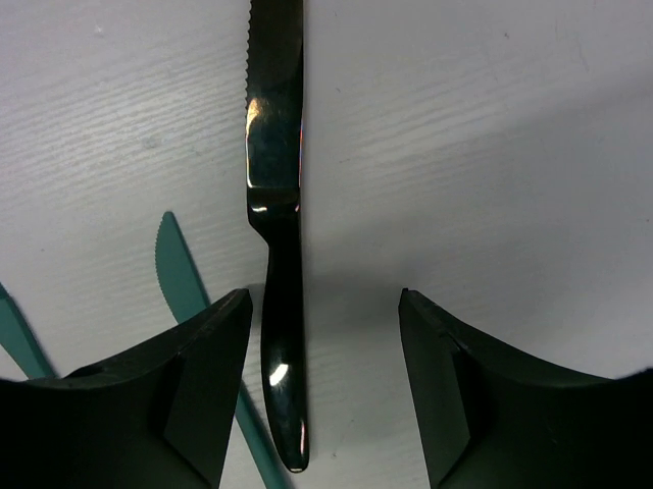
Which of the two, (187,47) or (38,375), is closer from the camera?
(187,47)

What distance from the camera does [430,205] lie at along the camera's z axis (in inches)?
5.70

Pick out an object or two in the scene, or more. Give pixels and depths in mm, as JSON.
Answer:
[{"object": "black knife", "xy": [278, 204], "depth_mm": 141}]

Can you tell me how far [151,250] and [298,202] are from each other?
5.7cm

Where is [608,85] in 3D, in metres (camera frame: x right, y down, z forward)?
(0.099, -0.055, 0.137)

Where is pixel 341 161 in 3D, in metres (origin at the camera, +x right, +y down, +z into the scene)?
(0.006, -0.029, 0.141)

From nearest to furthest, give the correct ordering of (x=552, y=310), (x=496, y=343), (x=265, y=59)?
(x=496, y=343)
(x=265, y=59)
(x=552, y=310)

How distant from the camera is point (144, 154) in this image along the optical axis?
14.0cm

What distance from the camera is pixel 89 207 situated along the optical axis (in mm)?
143

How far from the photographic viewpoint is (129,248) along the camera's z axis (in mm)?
146

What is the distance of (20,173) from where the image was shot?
0.461 feet

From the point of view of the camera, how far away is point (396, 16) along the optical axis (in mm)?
132

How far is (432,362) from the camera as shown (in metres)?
0.102

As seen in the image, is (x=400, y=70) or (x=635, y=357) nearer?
(x=400, y=70)

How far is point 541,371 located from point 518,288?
0.288 feet

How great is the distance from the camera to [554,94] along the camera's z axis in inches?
5.42

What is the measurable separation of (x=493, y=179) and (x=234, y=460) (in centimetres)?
15.1

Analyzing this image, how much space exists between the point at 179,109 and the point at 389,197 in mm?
79
